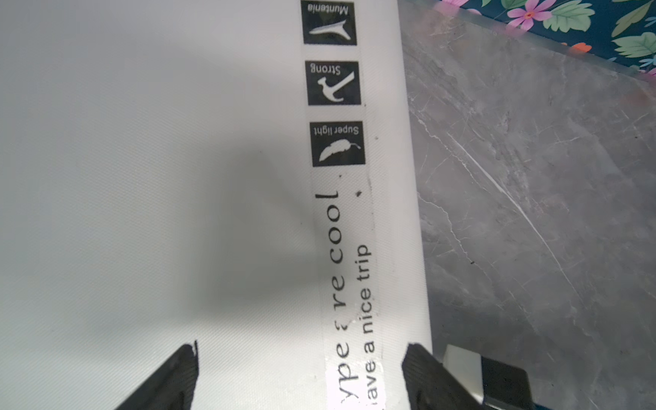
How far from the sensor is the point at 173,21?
11.6 centimetres

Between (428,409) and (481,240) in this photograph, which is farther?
(481,240)

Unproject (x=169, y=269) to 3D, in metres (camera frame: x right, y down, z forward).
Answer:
(-0.077, 0.029, 0.116)

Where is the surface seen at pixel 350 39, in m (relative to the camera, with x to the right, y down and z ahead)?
(0.011, -0.081, 0.138)

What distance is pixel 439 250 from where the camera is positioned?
14.94 inches

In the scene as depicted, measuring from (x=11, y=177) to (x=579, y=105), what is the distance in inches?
26.48

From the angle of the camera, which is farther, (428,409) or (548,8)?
(548,8)

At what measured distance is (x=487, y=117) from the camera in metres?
0.420

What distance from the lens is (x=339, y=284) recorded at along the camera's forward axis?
14.3 centimetres

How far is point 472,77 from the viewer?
16.61 inches

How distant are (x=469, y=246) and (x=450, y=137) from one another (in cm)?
15.3

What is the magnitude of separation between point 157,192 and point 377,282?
0.124 metres

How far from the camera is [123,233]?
0.359 feet

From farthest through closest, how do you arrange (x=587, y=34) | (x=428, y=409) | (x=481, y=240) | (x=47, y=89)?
1. (x=587, y=34)
2. (x=481, y=240)
3. (x=47, y=89)
4. (x=428, y=409)

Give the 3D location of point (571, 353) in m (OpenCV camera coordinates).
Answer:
(0.362, 0.208, 0.412)

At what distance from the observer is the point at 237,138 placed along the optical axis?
4.77 inches

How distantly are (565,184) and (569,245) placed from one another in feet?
0.292

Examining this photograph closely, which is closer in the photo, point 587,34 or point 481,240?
point 481,240

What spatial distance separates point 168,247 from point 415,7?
1.550 ft

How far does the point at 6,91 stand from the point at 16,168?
0.031 m

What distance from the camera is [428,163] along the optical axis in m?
0.389

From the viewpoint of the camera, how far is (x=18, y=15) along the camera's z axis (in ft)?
0.330

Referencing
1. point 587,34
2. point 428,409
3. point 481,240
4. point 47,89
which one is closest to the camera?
point 428,409
